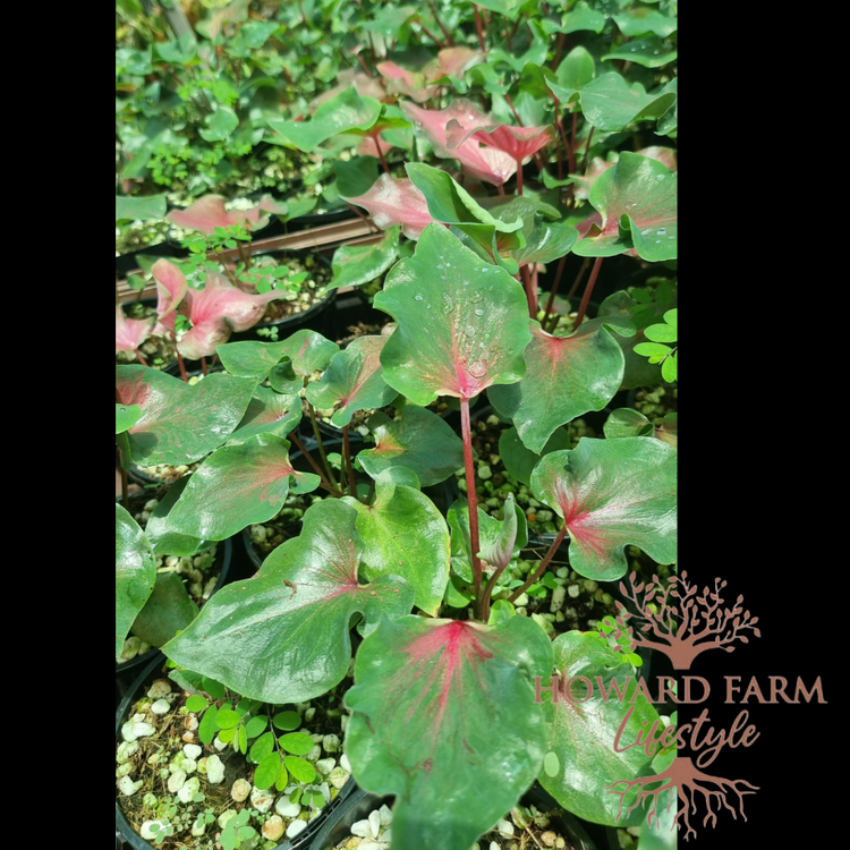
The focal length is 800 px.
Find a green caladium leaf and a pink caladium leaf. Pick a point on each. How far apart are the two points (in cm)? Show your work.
Green caladium leaf: at (292, 614), depth ≈ 47.6 cm
Pink caladium leaf: at (468, 149), depth ≈ 73.9 cm
Offset across the image ≈ 38.5 cm
Depth offset = 73.9 - 47.6 = 26.3 cm
Straight-line distance = √(offset across the image² + depth offset²) = √(38.5² + 26.3²) = 46.6 cm
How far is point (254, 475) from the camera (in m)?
0.56
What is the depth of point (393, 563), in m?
0.51
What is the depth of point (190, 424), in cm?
59.6
